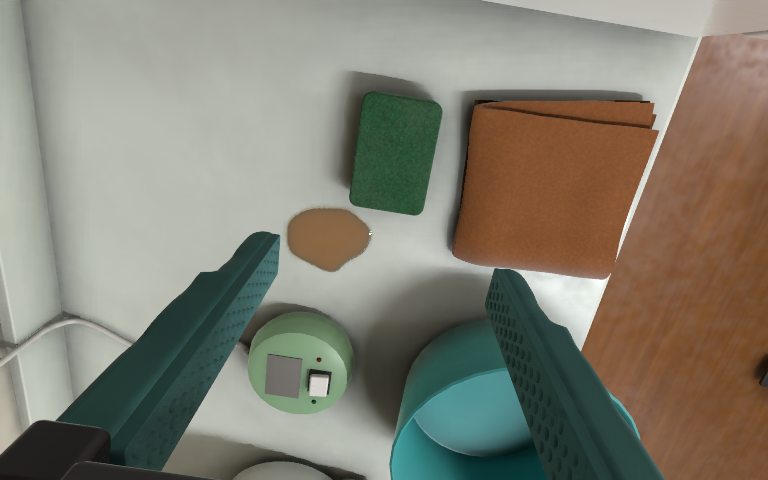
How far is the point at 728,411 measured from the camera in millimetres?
1415

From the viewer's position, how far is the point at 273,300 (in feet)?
1.471

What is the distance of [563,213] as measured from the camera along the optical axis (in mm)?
384

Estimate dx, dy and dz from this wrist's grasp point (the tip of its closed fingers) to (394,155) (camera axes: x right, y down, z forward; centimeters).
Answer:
(0.8, -8.1, 19.0)

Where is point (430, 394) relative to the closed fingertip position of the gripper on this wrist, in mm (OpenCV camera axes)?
(38, 116, 195)

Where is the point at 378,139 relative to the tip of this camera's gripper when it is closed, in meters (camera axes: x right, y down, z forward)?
(-0.005, -0.093, 0.186)

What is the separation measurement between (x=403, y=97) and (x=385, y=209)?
0.093 meters

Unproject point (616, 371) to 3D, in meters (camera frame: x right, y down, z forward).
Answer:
(0.730, 0.413, 1.373)

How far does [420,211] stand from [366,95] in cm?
10.5

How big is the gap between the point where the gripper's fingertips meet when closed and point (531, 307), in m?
0.056

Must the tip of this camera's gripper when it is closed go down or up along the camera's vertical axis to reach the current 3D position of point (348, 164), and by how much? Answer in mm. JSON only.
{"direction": "up", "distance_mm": 80}

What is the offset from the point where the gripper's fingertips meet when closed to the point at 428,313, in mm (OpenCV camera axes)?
(45, 64, 280)

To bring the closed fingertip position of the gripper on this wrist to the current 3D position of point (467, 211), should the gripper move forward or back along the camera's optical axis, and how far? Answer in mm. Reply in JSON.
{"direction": "forward", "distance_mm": 221}

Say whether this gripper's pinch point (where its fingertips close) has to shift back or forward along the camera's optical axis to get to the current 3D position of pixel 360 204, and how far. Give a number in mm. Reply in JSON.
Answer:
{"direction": "forward", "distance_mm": 207}

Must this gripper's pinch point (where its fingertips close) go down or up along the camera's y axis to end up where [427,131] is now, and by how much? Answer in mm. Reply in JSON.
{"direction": "up", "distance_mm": 99}

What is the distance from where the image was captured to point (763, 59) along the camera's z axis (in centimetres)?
103.8

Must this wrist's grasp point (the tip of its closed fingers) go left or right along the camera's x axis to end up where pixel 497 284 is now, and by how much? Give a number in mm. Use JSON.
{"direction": "right", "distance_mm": 41}

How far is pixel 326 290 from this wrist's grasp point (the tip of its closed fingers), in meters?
0.283

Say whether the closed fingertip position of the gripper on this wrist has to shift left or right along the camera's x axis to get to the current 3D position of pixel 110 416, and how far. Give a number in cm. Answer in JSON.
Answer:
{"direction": "left", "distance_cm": 4.7}

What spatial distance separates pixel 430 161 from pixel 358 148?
60mm
